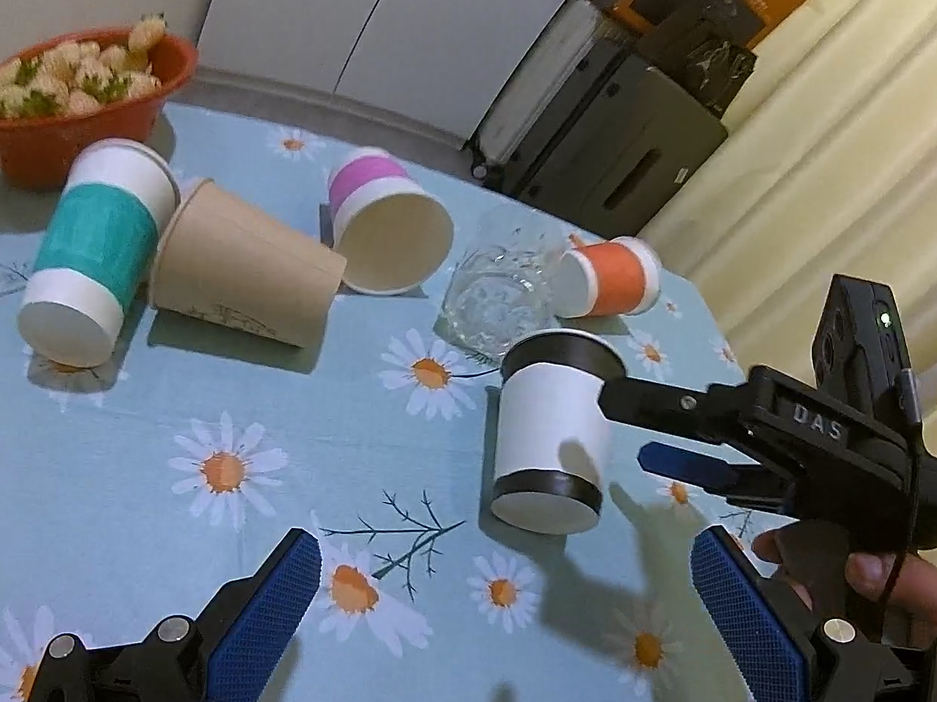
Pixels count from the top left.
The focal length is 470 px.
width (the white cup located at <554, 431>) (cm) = 5.7
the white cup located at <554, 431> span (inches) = 4.2
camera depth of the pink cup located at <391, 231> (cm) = 24.7
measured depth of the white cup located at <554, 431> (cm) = 21.9
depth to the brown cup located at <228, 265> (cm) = 17.0
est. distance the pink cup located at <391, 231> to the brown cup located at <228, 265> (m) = 0.102
